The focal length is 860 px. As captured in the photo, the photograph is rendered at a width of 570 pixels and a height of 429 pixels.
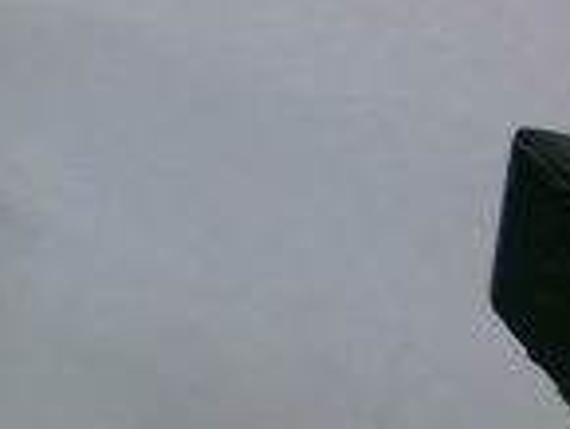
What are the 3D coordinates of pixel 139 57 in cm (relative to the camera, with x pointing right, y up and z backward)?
(-5.7, 6.2, -33.1)

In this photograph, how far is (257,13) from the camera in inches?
14.39

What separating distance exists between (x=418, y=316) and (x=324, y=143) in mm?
79

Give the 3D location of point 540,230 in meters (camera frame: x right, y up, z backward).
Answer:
(0.027, -0.001, -0.102)

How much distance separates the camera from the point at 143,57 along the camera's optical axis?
1.086ft

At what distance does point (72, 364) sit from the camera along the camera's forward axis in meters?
0.213

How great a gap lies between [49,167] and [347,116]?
0.108 m

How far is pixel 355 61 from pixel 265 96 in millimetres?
46

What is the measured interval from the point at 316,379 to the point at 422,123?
124 millimetres

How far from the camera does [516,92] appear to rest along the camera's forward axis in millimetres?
333

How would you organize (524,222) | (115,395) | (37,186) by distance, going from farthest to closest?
(37,186), (115,395), (524,222)

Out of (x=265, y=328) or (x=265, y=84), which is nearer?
(x=265, y=328)

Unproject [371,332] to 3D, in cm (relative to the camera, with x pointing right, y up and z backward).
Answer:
(2.1, -3.0, -23.5)

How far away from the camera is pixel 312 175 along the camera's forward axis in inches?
11.14

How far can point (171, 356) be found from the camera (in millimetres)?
220

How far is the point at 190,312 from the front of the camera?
0.231m

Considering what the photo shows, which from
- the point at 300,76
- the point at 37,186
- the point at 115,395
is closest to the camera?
the point at 115,395

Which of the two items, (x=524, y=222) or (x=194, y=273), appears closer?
(x=524, y=222)

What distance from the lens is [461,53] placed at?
0.352 metres

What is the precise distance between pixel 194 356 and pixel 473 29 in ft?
0.691

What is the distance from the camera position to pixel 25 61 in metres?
0.323

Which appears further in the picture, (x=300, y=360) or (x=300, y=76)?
(x=300, y=76)

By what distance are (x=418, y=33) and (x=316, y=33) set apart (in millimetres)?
42
